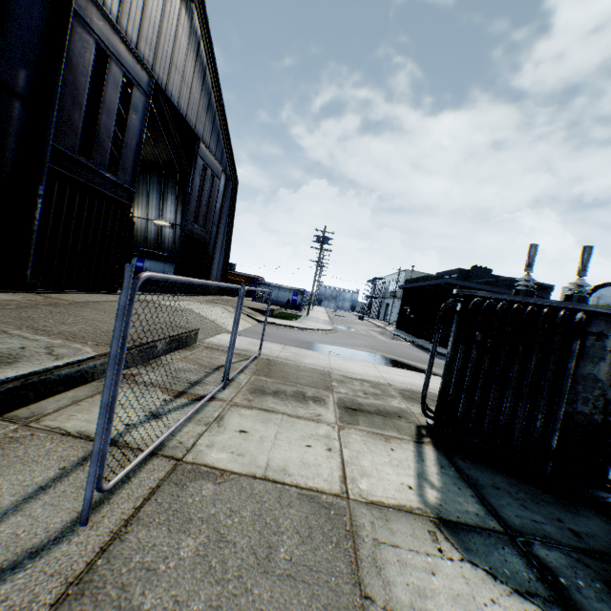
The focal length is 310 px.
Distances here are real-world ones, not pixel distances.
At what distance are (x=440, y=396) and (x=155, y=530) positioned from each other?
5495 millimetres

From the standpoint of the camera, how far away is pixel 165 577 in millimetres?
2268

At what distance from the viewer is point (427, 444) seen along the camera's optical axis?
560 cm

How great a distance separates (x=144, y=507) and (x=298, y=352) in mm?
9037

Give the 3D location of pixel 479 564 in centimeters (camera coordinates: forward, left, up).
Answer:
(299, -170, -253)

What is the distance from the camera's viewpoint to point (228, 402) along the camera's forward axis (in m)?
5.73

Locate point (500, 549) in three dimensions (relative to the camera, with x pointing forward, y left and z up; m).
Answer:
(3.26, -2.08, -2.60)

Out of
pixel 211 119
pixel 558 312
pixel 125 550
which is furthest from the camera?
pixel 211 119

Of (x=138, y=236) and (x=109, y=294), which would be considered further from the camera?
(x=138, y=236)

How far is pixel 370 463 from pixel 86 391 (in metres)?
4.68

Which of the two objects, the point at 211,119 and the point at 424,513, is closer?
the point at 424,513

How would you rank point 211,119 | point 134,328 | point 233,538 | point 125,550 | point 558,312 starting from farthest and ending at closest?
1. point 211,119
2. point 134,328
3. point 558,312
4. point 233,538
5. point 125,550

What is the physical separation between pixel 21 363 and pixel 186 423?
248 cm

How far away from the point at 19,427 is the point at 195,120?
2085 cm

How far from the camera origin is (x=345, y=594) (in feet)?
7.91

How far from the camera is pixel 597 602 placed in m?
2.81

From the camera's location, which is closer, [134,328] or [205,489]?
[205,489]

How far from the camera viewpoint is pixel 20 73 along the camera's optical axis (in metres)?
9.47

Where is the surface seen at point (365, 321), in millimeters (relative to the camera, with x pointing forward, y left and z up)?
(52125, -10181, -2688)

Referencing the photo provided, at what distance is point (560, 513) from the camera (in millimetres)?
4188

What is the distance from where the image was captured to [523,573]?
299 cm

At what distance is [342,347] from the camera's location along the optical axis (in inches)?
669

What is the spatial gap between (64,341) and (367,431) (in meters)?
5.95
